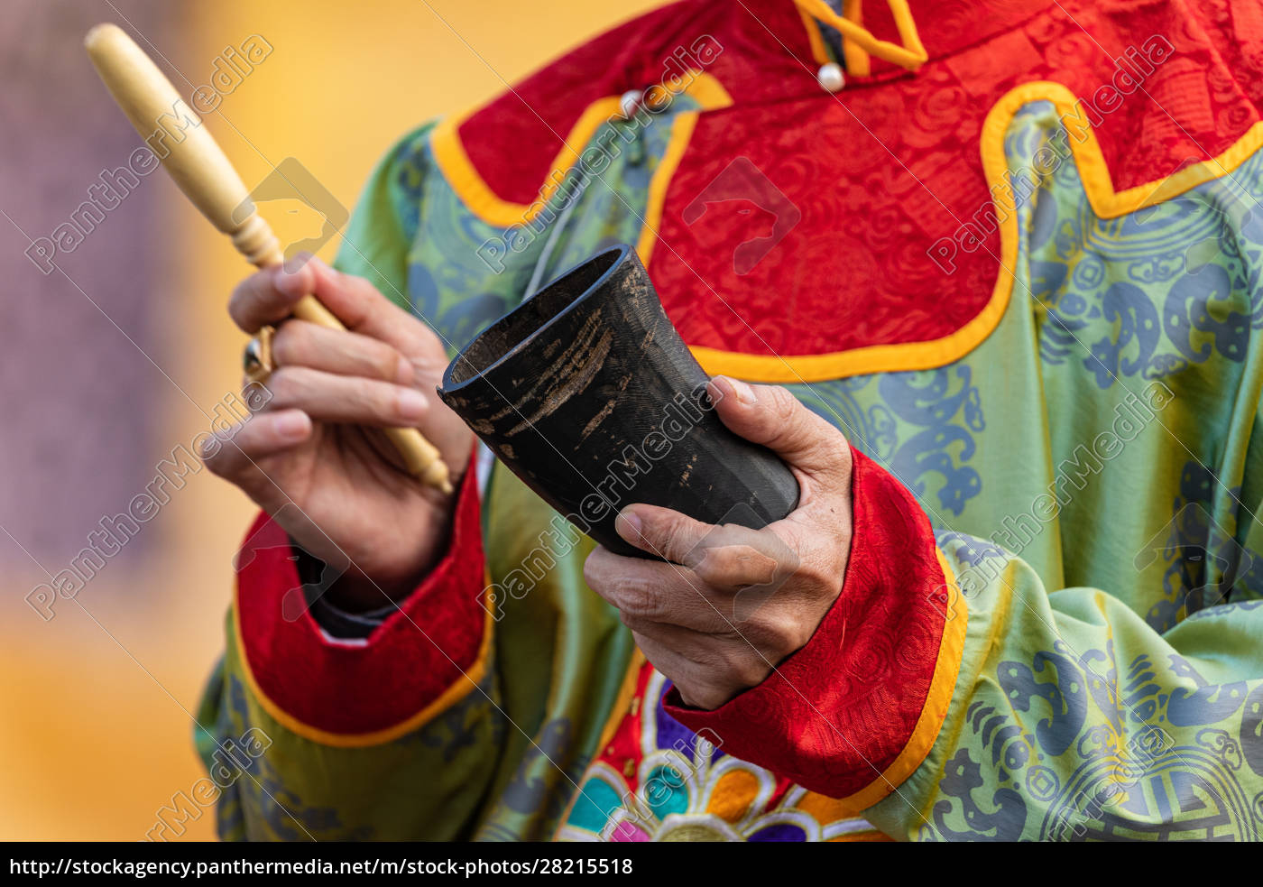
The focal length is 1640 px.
the wooden drumstick estimated length: 20 cm.
the red cuff near (859, 663) range from camera: 54 cm.
estimated depth of the wooden drumstick: 58 cm.
